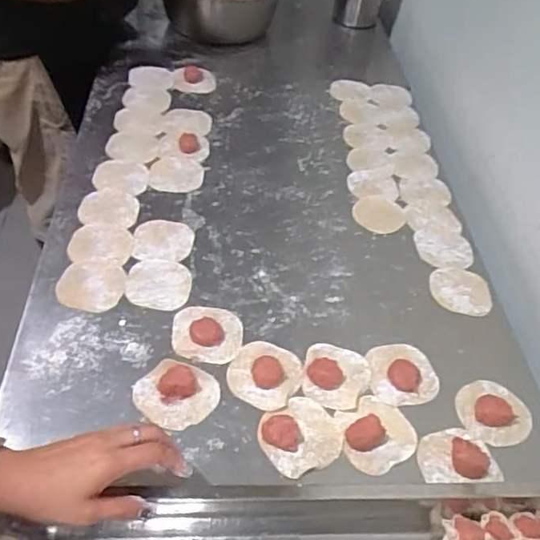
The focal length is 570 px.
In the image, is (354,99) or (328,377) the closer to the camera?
(328,377)

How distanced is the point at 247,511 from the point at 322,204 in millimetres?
468

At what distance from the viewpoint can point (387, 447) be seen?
594 mm

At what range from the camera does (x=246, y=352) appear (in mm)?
656

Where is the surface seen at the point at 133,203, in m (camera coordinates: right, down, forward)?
(-0.196, -0.096, 0.817)

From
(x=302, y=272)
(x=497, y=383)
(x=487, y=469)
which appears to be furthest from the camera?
(x=302, y=272)

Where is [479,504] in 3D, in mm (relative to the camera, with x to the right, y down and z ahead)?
(196, 219, 534)

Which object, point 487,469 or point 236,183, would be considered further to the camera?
point 236,183

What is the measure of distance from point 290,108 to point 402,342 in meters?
0.519

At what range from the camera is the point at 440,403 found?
639 millimetres

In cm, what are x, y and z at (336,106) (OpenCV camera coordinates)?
(12.1, -29.9, 104.3)

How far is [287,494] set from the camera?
50.5 cm

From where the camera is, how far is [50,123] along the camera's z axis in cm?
115.5

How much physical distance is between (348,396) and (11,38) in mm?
1099

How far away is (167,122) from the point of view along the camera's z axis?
958 millimetres

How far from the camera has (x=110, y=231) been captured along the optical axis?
0.775 meters

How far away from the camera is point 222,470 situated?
567 mm

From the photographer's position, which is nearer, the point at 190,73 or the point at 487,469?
the point at 487,469

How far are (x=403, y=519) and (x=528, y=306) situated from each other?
0.362m

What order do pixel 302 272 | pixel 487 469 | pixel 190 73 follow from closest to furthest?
pixel 487 469 < pixel 302 272 < pixel 190 73

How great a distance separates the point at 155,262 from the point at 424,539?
0.444m

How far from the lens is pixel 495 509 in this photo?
53.2cm

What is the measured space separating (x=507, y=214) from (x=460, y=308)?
181 millimetres
